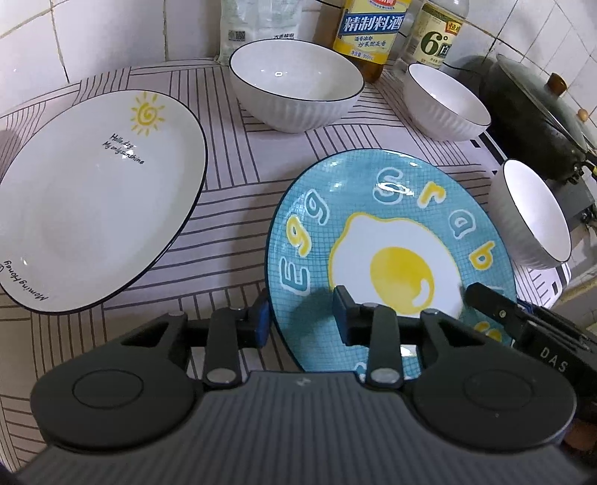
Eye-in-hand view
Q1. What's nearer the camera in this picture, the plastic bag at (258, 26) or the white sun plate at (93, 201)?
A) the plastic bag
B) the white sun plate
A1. B) the white sun plate

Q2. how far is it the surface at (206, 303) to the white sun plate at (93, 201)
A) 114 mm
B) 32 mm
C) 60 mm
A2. A) 114 mm

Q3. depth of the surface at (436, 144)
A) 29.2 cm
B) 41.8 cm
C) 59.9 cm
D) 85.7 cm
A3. A) 29.2 cm

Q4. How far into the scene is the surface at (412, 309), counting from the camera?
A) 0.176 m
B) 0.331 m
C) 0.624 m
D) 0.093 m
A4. A) 0.176 m

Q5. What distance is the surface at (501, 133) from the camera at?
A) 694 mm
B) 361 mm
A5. B) 361 mm

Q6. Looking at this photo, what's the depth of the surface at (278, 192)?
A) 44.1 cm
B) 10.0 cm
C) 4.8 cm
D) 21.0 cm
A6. D) 21.0 cm

